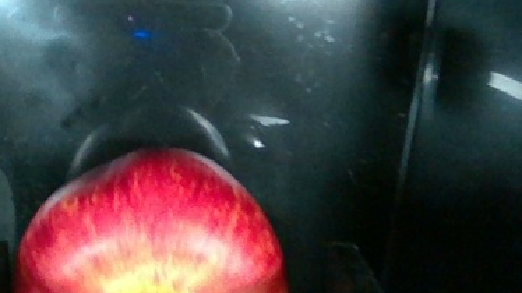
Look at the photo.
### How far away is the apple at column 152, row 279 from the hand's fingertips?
It's 39 mm.

